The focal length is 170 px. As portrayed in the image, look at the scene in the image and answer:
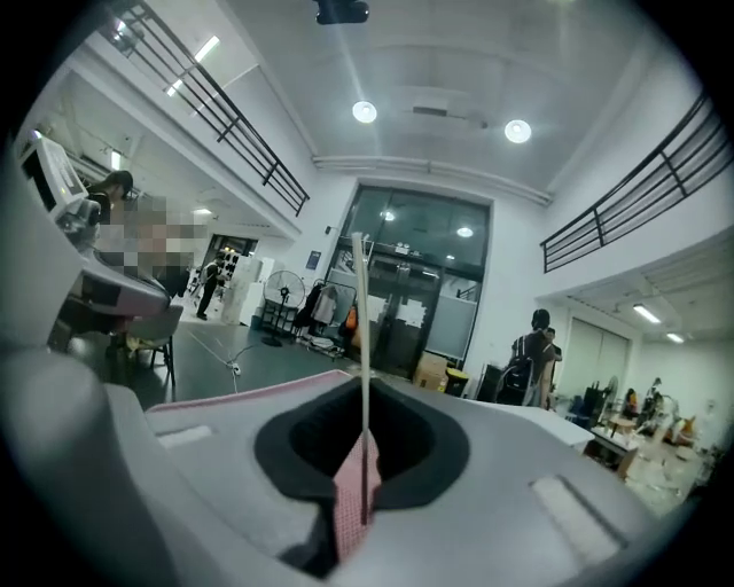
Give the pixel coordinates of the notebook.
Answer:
(364, 343)

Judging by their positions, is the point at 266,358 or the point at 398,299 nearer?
the point at 266,358

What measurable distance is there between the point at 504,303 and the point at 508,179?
10.091 ft

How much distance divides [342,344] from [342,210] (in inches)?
131.33

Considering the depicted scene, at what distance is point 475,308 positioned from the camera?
342.1 cm

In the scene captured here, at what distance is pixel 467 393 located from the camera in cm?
290.4

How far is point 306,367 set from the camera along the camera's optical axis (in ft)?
8.641

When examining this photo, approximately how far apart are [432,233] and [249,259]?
4752 mm

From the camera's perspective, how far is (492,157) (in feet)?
9.248

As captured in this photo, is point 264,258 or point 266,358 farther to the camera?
point 264,258

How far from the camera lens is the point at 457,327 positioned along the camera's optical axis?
3.451 meters

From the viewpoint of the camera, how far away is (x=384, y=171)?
160.51 inches

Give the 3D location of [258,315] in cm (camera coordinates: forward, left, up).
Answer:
(372.4, 267.7, -55.0)

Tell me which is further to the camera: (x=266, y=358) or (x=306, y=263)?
(x=306, y=263)

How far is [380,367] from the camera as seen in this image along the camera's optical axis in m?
3.660

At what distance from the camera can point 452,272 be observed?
3664mm

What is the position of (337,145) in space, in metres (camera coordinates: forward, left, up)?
(3.889, 0.888, 4.128)

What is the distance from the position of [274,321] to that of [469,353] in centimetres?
456.5
